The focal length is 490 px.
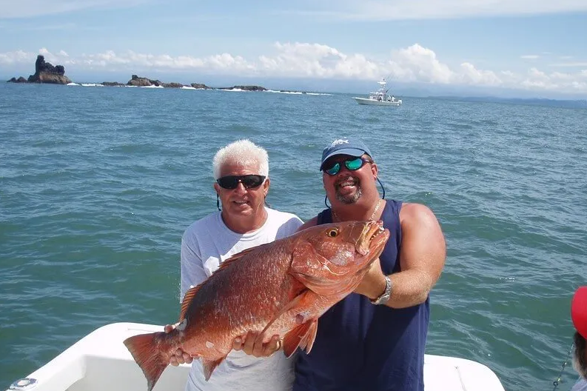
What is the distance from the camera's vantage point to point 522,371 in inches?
271

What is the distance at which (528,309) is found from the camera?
27.7 ft

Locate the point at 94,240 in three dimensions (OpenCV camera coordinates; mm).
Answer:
(-4276, 962, 10487)

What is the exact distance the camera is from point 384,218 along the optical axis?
9.45 feet

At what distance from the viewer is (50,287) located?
8401 millimetres

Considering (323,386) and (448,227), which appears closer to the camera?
(323,386)

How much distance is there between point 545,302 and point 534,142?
93.1ft

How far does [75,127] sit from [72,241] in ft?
68.2

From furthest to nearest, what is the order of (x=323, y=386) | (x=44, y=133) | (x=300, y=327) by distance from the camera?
(x=44, y=133) → (x=323, y=386) → (x=300, y=327)

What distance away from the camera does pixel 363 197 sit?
2.95 metres

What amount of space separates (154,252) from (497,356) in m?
6.55

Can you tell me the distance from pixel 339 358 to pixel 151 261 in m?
7.41

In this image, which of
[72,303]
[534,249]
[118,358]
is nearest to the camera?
[118,358]

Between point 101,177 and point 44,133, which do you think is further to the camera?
point 44,133

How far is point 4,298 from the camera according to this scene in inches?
314

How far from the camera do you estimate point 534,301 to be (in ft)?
28.5

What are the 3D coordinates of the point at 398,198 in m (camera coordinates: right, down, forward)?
(3.26, 0.08, 15.15)

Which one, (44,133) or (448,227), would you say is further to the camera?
(44,133)

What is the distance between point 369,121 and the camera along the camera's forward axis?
163 ft

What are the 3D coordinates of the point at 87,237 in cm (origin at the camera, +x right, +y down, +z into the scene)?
(-448, 91, 1062)

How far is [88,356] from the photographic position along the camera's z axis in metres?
4.12

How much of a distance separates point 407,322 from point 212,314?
1.11m

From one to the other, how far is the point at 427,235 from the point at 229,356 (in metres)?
1.42
